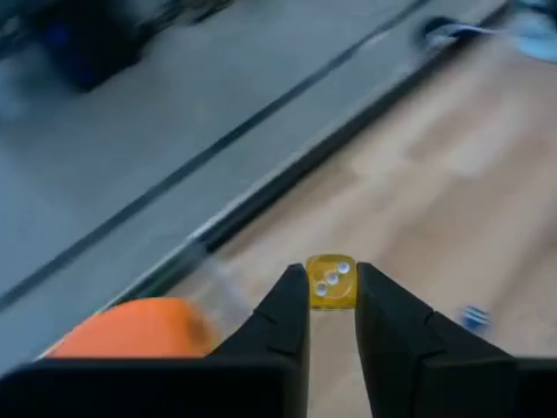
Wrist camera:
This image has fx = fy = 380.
Please report the distance between the lens and the point at (62, 233).
A) 3.542 m B) 1.724 m C) 7.277 m
-> B
what depth is the small yellow die at (331, 282) at
A) 0.060 m B) 0.100 m
-> B
If I'm looking through this camera, how far away is the point at (346, 217)?
A) 0.397 m B) 0.599 m
-> A
Please report the distance between the lens and the point at (449, 149).
A) 0.076 m B) 0.134 m C) 0.418 m D) 0.237 m
-> C
Could you estimate how far the point at (30, 297) is from the camera?
A) 0.624 m B) 1.548 m C) 2.437 m D) 0.983 m
-> B
Camera distance of the point at (373, 59)?
A) 1.964 m B) 0.928 m
-> A
Estimate the camera's range to the point at (127, 193).
A) 1.790 m B) 3.202 m C) 5.729 m D) 10.251 m
-> A
what depth is the point at (311, 268) at
A) 0.385 m B) 0.104 m C) 0.740 m D) 0.200 m
-> B
